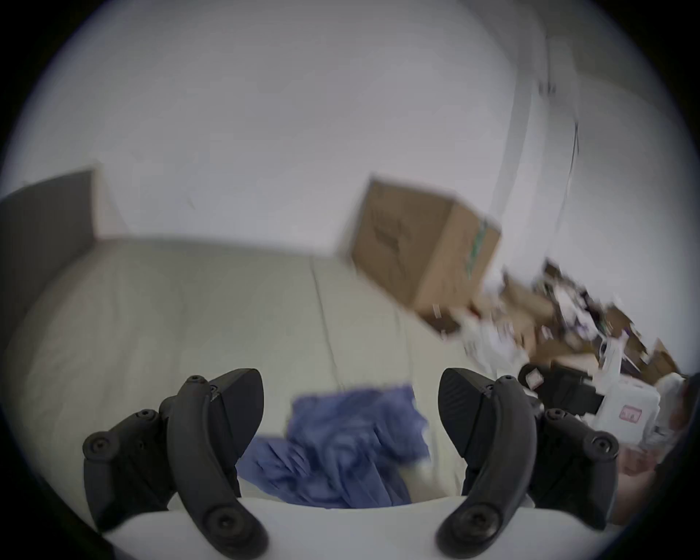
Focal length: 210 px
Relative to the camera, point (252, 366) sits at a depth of 40.4 centimeters.
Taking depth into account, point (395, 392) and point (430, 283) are 48.9 centimeters apart.
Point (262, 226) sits 99.0 centimeters from the camera.
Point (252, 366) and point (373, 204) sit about 103.1 centimeters from each other.
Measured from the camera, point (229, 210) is 86.9 centimeters away.
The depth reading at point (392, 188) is 100.5 centimeters.
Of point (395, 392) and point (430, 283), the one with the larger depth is point (430, 283).
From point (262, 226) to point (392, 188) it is 70.5 centimeters.
